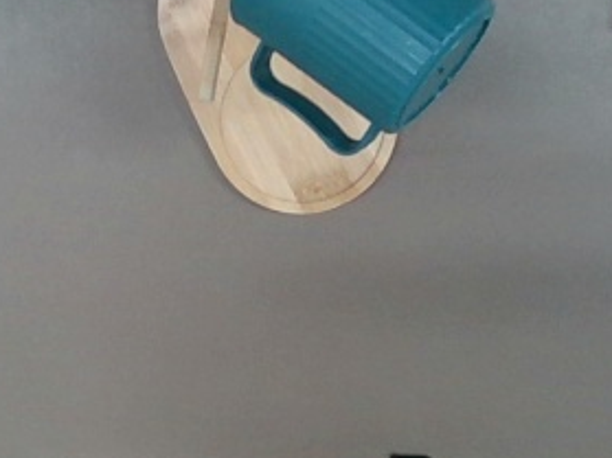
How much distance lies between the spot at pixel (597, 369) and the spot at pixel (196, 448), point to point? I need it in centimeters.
About 31.4 cm, straight-line.
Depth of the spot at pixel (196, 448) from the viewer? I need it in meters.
About 0.666 m.
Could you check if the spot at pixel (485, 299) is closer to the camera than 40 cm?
No
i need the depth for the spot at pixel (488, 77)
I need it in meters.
The spot at pixel (488, 77) sits about 0.640 m away.
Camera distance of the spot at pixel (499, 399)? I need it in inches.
Approximately 27.0 in.
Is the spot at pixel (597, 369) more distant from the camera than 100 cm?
No
